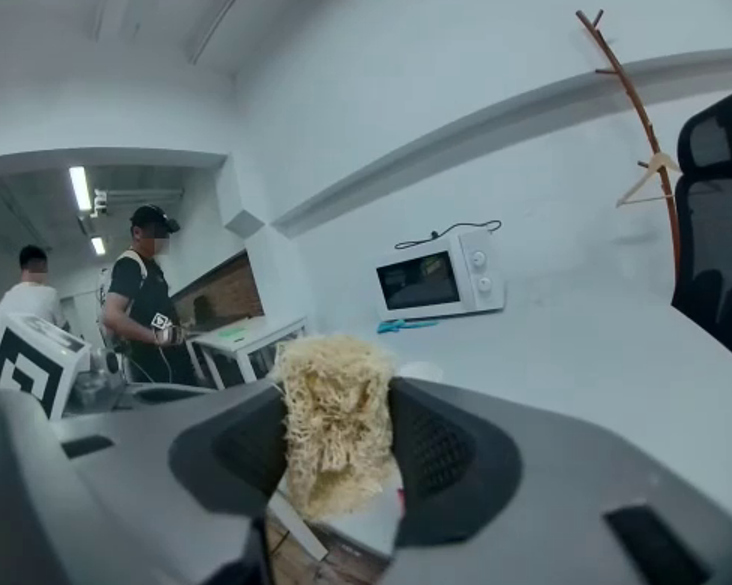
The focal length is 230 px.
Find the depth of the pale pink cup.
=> I can't answer that: there isn't a pale pink cup in the photo.
